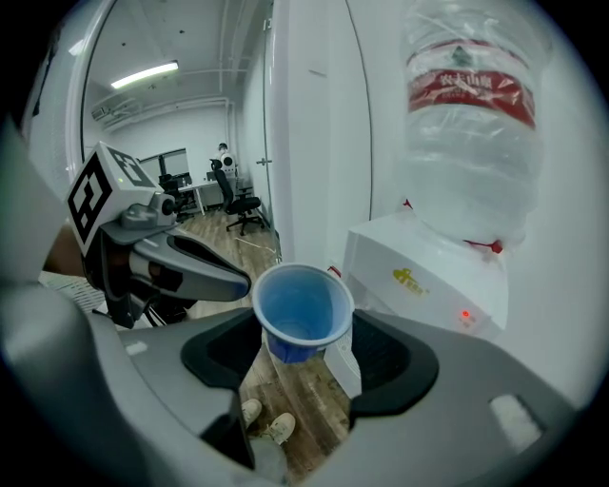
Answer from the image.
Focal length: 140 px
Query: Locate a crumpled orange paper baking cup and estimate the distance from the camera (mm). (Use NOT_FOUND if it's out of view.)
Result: NOT_FOUND
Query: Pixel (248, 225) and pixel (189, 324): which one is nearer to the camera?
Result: pixel (189, 324)
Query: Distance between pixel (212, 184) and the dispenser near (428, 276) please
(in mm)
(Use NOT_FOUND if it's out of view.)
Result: approximately 4046 mm
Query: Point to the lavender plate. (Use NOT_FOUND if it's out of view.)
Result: NOT_FOUND
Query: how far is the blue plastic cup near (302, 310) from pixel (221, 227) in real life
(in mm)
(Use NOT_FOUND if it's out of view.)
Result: approximately 2783 mm
